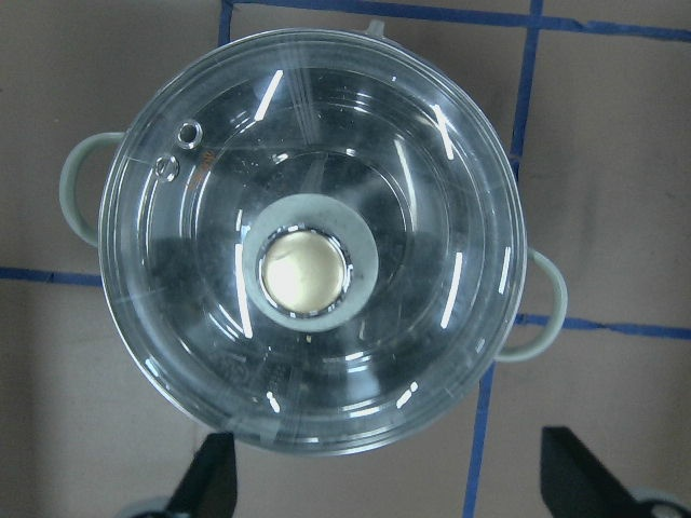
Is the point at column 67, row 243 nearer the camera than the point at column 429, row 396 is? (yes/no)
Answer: No.
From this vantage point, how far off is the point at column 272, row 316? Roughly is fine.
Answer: The point at column 272, row 316 sits about 10 inches away.
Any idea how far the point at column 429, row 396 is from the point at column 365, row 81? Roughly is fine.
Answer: It comes to 8 inches.
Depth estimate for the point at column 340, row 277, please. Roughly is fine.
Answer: It's about 9 inches away.
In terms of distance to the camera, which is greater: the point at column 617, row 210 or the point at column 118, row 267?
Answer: The point at column 617, row 210, by depth.
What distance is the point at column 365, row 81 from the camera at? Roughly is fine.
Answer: Looks like 12 inches.
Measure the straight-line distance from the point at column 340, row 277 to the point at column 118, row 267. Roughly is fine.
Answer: They're about 6 inches apart.
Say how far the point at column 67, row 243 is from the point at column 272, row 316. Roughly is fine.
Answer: About 11 inches apart.
